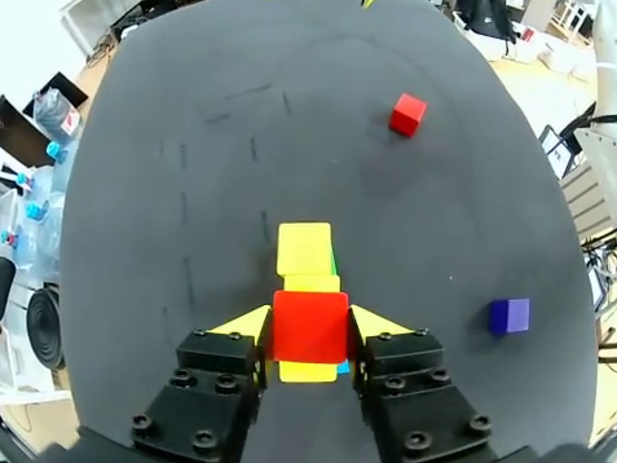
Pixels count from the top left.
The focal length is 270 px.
Between the red cube at (409, 110) and the purple cube at (510, 313), the distance is 0.224 m.
Comparing how far the purple cube at (510, 313) and the yellow cube at (303, 252) are from the camera, the farther is the purple cube.
The distance between the lens and the red cube at (409, 110) is 0.260 m.
From the image, the width of the yellow cube at (303, 252) is estimated at 0.029 m.
